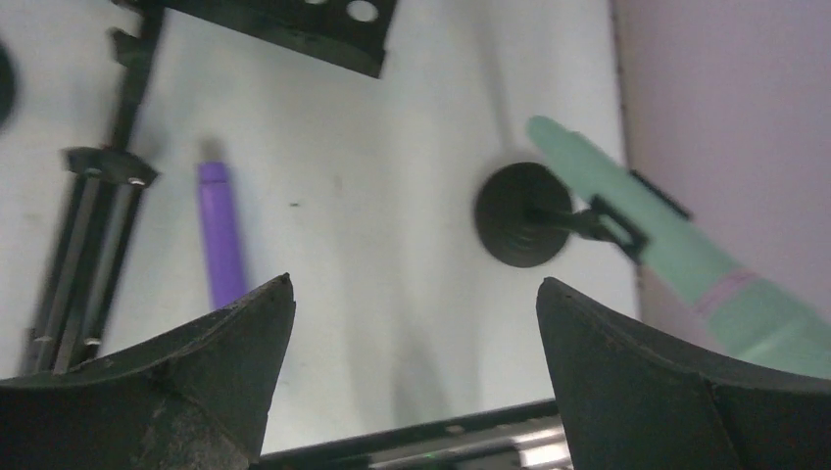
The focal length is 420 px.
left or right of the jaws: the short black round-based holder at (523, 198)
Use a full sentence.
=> Relative to my fingers, the short black round-based holder at (523, 198) is on my right.
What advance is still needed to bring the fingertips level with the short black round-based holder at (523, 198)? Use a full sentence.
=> The approach-axis offset between the TCP and the short black round-based holder at (523, 198) is 8.9 inches.
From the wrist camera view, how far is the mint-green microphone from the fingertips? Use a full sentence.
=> Right now, the mint-green microphone is 7.0 inches from the gripper tips.
